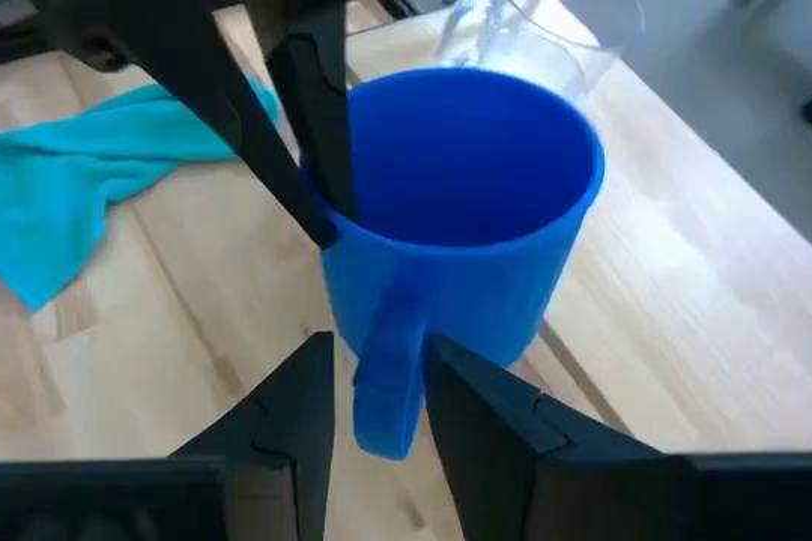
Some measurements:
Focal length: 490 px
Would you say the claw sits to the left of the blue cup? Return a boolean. True
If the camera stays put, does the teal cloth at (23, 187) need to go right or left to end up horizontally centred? Right.
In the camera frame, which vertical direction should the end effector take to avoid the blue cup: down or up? Down.
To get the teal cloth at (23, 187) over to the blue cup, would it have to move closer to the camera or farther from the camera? Closer.
